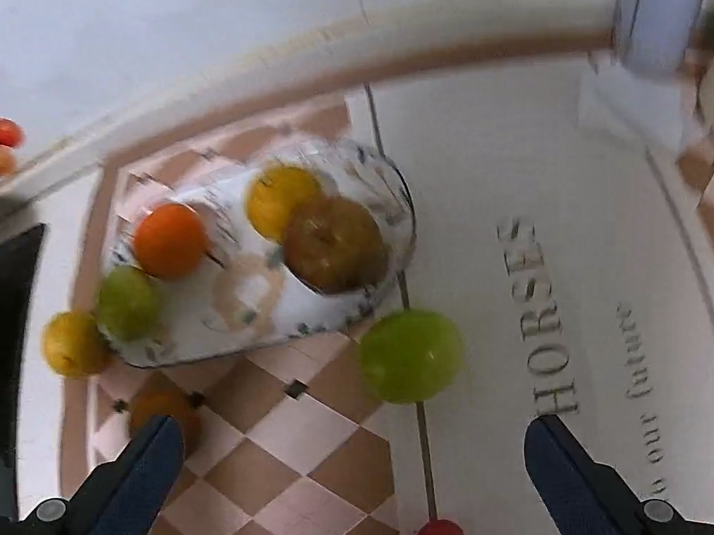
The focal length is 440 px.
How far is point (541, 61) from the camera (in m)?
0.35
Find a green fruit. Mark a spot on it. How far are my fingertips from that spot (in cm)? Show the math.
Where the fingertips would meet: at (357, 417), depth ≈ 12.9 cm
Green fruit: at (411, 357), depth ≈ 24.2 cm
Forward = object depth - fingertip depth = 24.2 - 12.9 = 11.3 cm
Right of the fingertips ≈ 3.1 cm
Down from the fingertips ≈ -0.3 cm
Straight-line distance = √(forward² + right² + down²) = √(11.3² + 3.1² + (-0.3)²) = 11.7 cm
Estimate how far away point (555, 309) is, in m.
0.27
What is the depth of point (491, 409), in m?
0.26
